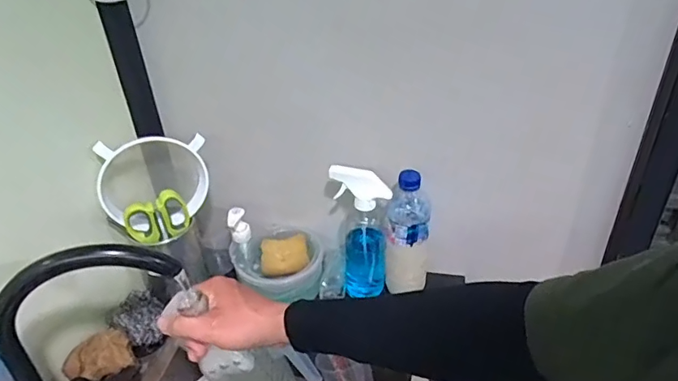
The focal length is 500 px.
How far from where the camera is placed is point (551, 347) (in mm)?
340

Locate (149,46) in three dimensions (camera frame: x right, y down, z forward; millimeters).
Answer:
(-275, -209, 730)

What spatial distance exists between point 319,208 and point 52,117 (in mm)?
425

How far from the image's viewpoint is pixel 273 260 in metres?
0.82

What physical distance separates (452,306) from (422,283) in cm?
36.7

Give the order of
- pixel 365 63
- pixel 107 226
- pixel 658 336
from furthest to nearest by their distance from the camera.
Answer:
pixel 365 63 → pixel 107 226 → pixel 658 336

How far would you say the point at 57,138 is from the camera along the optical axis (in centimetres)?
71.6

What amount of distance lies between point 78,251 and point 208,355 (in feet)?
0.57

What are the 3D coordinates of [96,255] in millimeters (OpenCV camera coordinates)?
(-224, 60, 463)

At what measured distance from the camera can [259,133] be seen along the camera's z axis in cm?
86.3

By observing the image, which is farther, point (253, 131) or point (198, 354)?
point (253, 131)

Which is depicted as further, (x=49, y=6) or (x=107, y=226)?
(x=107, y=226)

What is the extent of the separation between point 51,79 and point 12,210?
195 mm

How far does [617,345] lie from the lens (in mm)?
292

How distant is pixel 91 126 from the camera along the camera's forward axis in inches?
28.58

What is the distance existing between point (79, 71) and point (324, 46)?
0.35 meters

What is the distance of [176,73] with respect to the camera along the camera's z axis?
2.499 ft

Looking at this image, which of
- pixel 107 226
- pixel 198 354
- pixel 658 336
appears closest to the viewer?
pixel 658 336

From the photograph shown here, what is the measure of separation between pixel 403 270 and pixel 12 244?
1.912 feet

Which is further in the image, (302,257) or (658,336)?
(302,257)

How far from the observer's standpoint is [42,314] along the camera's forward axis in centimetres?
63.1

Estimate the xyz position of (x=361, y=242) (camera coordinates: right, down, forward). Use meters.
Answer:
(0.036, 0.084, 0.806)

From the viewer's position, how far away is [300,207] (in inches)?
35.01
